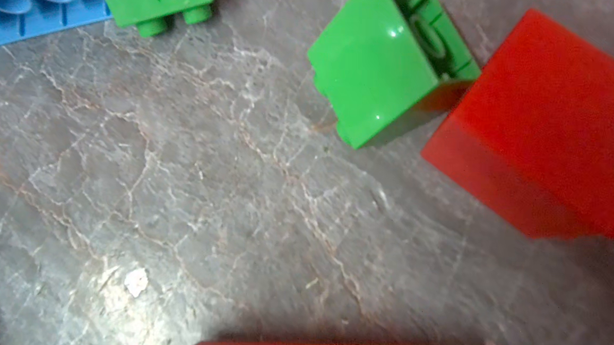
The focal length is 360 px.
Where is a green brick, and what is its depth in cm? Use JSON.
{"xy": [386, 65], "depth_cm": 8.8}
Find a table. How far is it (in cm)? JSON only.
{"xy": [188, 197], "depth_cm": 11.3}
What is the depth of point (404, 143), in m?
0.110
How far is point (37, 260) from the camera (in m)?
0.114
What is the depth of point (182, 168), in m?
0.115
